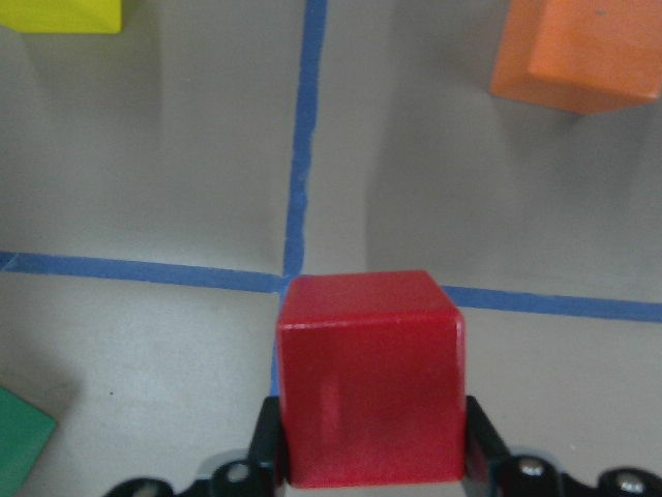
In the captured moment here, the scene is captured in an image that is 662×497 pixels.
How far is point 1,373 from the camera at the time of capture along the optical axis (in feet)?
0.80

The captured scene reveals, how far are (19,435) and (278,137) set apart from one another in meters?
0.19

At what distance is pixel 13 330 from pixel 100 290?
5.1 cm

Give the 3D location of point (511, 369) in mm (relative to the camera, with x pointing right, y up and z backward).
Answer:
(90, -61, -243)

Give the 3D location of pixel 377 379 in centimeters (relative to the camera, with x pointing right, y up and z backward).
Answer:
(1.2, -3.5, -12.7)

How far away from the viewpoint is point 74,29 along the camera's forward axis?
20.8 cm

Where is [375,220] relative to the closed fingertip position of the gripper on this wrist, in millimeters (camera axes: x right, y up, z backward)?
(9, 71, -71)

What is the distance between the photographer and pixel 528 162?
0.23 m

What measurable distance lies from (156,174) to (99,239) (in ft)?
0.14

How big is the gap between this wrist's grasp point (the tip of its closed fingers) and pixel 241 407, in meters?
0.11

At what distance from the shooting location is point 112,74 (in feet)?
0.72

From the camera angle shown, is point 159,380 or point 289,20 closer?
point 289,20

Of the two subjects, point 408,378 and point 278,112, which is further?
point 278,112

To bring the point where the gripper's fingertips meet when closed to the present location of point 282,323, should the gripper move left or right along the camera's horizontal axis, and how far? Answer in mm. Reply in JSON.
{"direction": "left", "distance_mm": 25}

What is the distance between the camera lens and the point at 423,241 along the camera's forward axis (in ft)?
0.76

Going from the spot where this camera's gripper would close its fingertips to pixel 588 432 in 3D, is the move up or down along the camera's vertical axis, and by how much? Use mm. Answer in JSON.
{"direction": "down", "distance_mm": 38}

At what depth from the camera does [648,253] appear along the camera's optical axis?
0.23m

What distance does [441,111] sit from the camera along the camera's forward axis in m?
0.22

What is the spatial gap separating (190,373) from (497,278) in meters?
0.16

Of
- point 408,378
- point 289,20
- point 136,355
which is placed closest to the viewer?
point 408,378

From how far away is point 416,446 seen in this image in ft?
0.42

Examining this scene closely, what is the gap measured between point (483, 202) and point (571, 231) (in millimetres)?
45

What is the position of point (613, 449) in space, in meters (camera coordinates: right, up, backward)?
(0.147, -0.105, -0.250)

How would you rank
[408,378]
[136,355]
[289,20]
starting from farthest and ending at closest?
[136,355], [289,20], [408,378]

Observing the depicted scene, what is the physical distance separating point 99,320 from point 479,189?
197 millimetres

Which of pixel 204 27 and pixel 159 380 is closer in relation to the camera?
pixel 204 27

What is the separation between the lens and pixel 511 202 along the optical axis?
22.9 centimetres
